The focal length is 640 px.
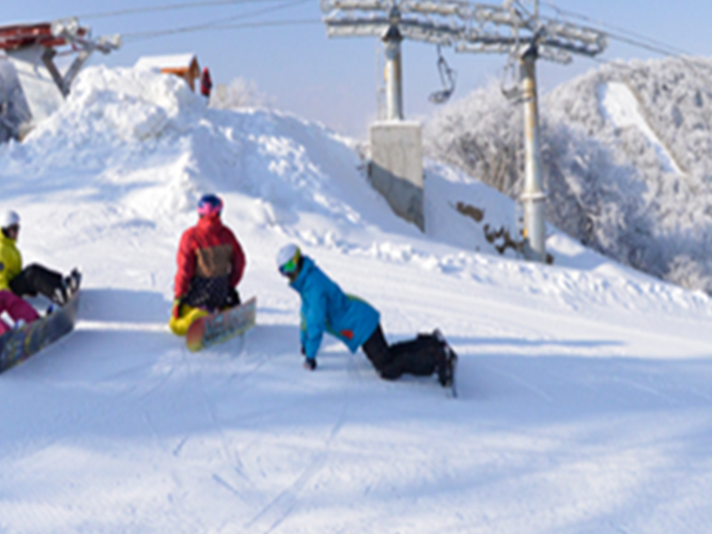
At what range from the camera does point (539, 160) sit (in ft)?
61.2

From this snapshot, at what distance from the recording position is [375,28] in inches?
665

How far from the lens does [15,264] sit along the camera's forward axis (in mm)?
6653

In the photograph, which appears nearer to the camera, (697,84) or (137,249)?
(137,249)

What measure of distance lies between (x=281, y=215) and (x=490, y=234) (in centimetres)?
849

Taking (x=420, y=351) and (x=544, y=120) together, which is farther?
(x=544, y=120)

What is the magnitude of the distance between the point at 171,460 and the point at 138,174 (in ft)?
31.7

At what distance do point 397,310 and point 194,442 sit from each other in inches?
172

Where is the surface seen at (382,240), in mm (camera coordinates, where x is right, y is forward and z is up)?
(517, 12978, 577)

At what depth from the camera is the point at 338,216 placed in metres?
13.5

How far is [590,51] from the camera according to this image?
65.5 feet

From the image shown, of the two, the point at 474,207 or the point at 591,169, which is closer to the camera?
the point at 474,207

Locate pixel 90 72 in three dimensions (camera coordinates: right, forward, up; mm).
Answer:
(-6697, 15555, 4903)

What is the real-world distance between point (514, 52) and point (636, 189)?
13977mm

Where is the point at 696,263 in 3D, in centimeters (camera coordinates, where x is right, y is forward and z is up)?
(1427, 2738, 24)

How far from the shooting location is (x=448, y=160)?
3031 cm

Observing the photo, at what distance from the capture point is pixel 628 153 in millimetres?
41655

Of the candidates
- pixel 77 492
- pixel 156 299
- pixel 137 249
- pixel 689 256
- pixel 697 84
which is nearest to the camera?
pixel 77 492

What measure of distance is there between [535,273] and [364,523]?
30.5 ft

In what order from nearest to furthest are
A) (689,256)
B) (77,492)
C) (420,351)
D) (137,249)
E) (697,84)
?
(77,492), (420,351), (137,249), (689,256), (697,84)

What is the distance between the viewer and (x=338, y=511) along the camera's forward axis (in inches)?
163

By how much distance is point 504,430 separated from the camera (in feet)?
17.6

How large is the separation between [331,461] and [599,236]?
1047 inches
